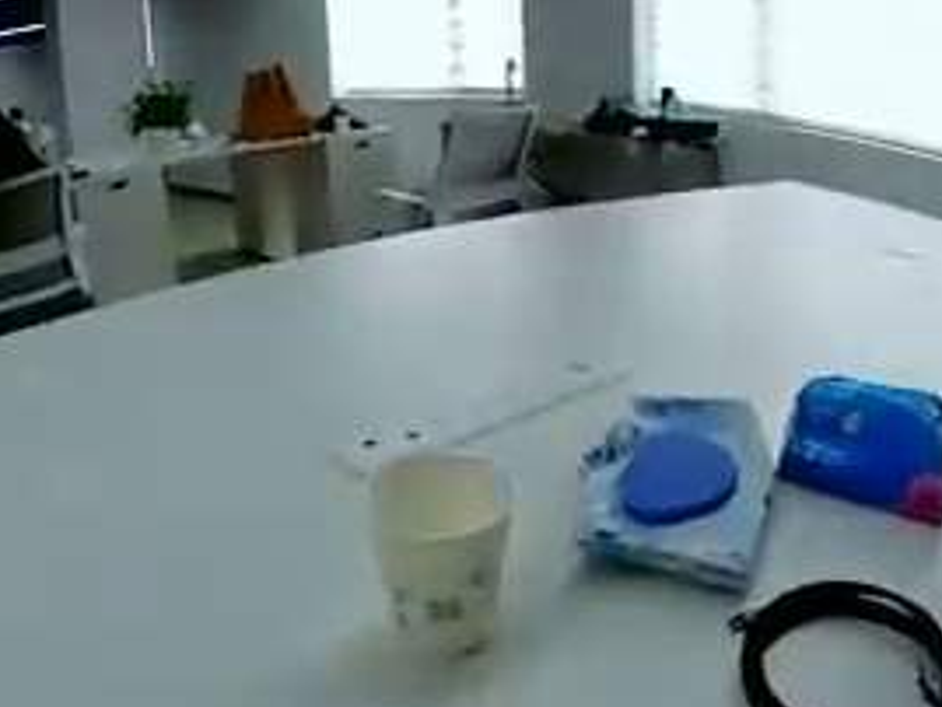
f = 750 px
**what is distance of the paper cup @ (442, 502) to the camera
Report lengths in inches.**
14.5 in

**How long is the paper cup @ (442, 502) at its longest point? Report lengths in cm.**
10.0 cm

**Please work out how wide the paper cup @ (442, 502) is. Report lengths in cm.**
5.8 cm

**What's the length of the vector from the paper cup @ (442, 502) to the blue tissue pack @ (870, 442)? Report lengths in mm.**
313 mm

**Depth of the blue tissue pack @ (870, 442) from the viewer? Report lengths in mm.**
457 mm

